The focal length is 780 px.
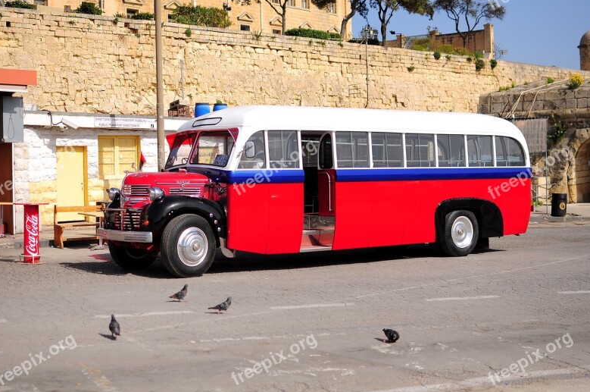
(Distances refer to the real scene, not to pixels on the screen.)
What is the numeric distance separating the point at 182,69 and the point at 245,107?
57.1 ft

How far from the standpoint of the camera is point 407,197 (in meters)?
13.5

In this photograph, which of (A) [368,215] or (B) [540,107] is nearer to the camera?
(A) [368,215]

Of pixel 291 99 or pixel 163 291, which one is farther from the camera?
pixel 291 99

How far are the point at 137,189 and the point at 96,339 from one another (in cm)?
444

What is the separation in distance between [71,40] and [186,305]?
753 inches

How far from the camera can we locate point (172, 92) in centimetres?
2872

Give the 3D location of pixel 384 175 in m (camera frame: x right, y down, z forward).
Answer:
(1.50, -0.34, 13.17)

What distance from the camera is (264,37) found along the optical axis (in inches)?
1245

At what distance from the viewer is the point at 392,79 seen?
36.3m

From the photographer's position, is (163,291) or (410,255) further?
(410,255)

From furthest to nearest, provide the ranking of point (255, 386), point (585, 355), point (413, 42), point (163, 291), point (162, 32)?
point (413, 42) → point (162, 32) → point (163, 291) → point (585, 355) → point (255, 386)

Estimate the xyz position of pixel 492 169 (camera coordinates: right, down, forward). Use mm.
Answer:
(3686, -494, 14599)

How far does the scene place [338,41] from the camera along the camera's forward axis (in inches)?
1356

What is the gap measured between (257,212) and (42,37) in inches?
649

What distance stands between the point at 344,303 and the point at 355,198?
374 centimetres

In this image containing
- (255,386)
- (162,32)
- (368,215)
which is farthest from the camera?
(162,32)

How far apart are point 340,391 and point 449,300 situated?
13.6ft

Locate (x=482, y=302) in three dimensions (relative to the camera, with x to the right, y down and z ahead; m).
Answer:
(2.28, 1.29, 9.55)

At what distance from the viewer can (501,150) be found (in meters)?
14.8

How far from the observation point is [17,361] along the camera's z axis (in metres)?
6.48

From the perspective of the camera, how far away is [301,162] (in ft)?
40.0

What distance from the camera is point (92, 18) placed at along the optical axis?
2658 centimetres
